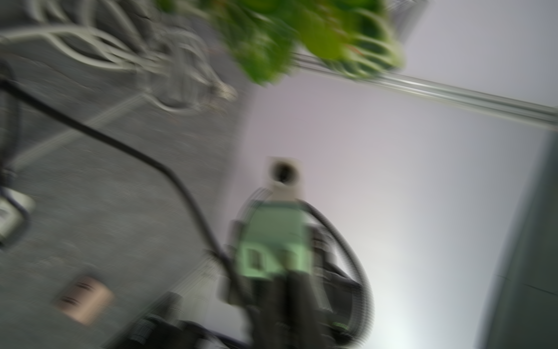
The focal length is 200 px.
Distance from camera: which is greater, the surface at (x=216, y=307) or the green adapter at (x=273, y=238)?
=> The surface at (x=216, y=307)
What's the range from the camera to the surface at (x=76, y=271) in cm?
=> Roughly 26.6 cm
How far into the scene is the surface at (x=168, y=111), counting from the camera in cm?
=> Roughly 34.6 cm
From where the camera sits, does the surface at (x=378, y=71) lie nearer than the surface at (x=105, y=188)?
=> Yep
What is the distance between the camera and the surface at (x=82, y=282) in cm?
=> Roughly 27.4 cm
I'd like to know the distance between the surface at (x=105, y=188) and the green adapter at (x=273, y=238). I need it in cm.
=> Roughly 29.6 cm
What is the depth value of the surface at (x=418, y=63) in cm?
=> Roughly 54.9 cm
